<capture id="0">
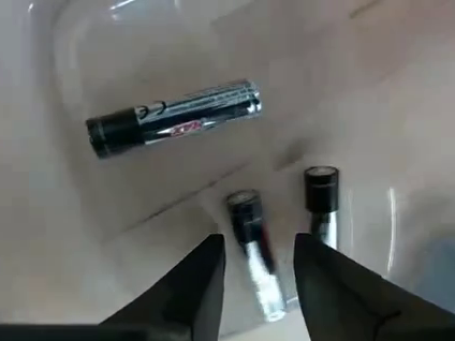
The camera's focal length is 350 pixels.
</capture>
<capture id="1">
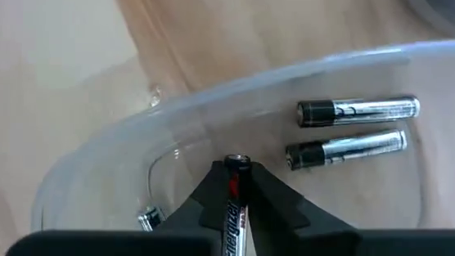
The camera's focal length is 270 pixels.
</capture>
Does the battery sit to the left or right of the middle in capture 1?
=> Right.
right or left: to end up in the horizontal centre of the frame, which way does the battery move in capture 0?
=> Right.
